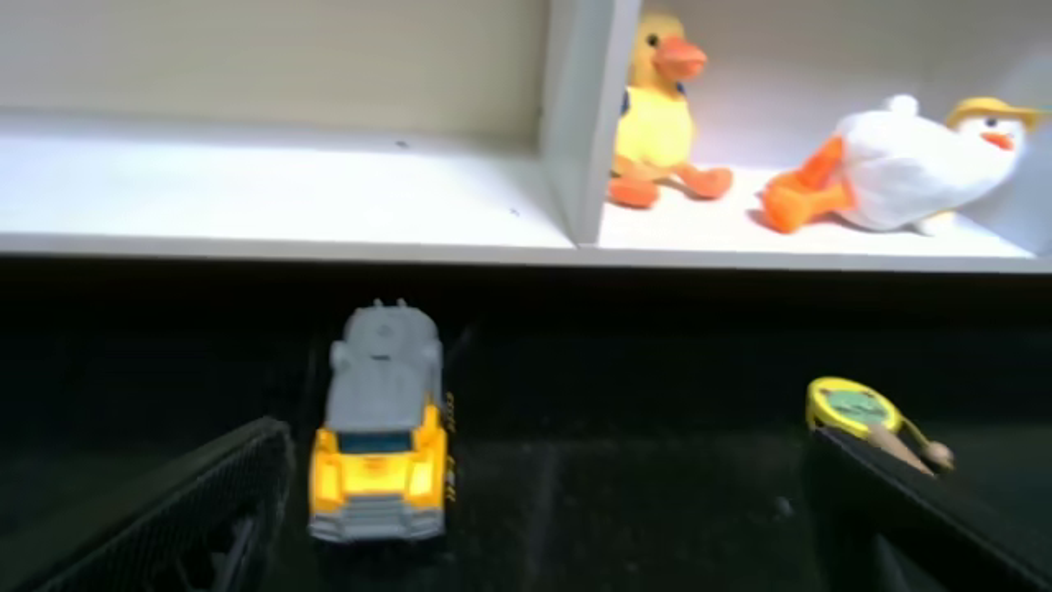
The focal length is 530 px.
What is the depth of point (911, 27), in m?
0.399
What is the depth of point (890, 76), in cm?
41.8
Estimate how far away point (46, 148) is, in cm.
35.3
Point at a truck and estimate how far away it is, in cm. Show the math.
Position in the image: (382, 431)
Edge pixels: (381, 305), (381, 538)
Size in the image = 538 - 305 = 233 px
True size ≈ 10.8 cm
Depth = focal length × true size / size in the image = 530 × 10.8 / 233 = 24.6 cm
